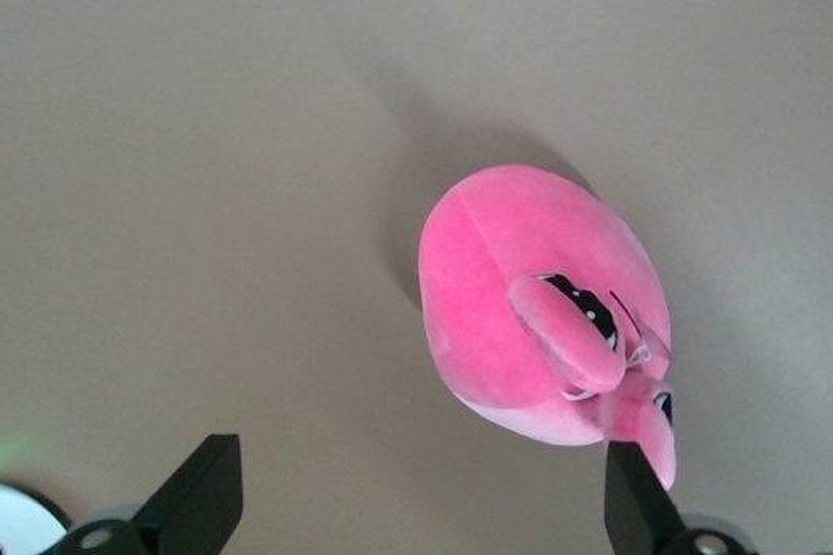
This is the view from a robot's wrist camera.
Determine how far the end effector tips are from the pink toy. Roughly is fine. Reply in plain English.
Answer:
My estimate: 11 cm.
